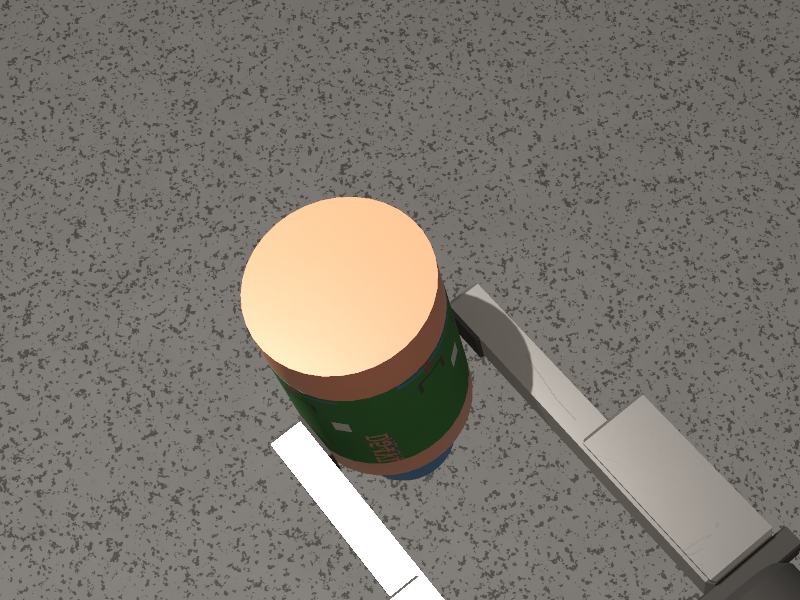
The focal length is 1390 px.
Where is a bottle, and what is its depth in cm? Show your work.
Location: (361, 334)
Opposite edges: (272, 370), (452, 312)
Size in the image = √((452 − 272)² + (370 − 312)²) = 189 px
Physical size ≈ 4.6 cm
Distance from the camera = focal length × physical size / size in the image = 1390 × 4.6 / 189 = 33.8 cm
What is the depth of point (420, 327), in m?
0.321
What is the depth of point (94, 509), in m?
1.357
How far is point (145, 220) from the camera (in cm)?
149.6
